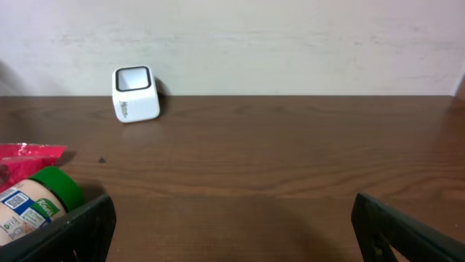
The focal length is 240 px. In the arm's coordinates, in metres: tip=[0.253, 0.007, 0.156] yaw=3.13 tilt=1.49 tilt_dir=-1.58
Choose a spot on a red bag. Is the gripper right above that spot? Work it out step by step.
Red bag: at (25, 157)
Going straight down, the gripper lands: below the image
Gap right in the image ≈ -0.305 m
Gap up in the image ≈ 0.210 m
Image right, in the arm's axes = (cos(yaw), sin(yaw)) = (cos(3.13), sin(3.13)) = (-1.000, 0.012)
Image up, in the arm's axes = (-sin(yaw), cos(yaw)) = (-0.012, -1.000)
Move = gap right · image right + gap up · image up = -0.305 · (-1.000, 0.012) + 0.210 · (-0.012, -1.000) = (0.302, -0.214) m
Goal = tip + move = (0.253, 0.007) + (0.302, -0.214) = (0.555, -0.207) m
Length of the move = √(0.302² + (-0.214)²) = 0.370 m
Lined up (within 0.02 m)? 0.370 ≥ 0.02, so no
